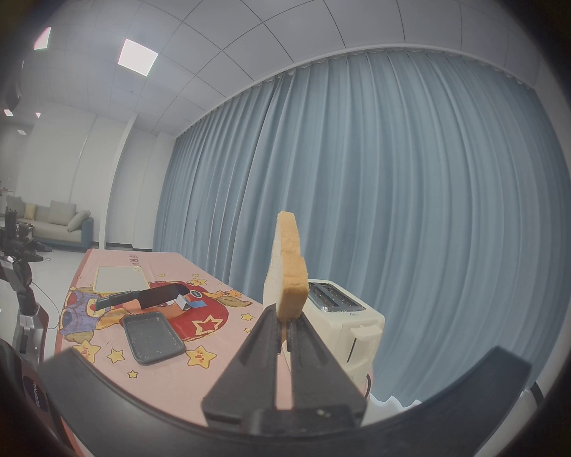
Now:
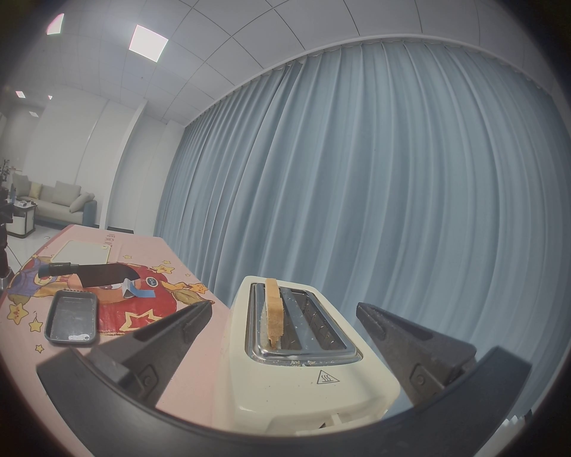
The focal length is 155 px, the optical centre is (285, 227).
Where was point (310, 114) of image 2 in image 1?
[304, 130]
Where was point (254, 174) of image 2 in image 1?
[257, 187]
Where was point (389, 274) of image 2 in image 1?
[380, 267]
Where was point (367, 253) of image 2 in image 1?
[361, 251]
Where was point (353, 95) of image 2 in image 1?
[342, 112]
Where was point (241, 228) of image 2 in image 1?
[249, 237]
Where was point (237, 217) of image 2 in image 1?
[244, 228]
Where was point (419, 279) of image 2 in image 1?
[405, 269]
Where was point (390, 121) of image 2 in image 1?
[375, 138]
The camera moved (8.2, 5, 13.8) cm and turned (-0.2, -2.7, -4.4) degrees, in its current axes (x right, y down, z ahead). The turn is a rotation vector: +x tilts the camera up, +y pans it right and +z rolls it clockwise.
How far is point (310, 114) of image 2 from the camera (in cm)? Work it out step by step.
In image 1: (304, 130)
Lens distortion: too large to triangulate
Depth ≈ 90.9 cm
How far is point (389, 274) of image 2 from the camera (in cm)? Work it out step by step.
In image 1: (380, 267)
Lens distortion: too large to triangulate
Depth ≈ 56.3 cm
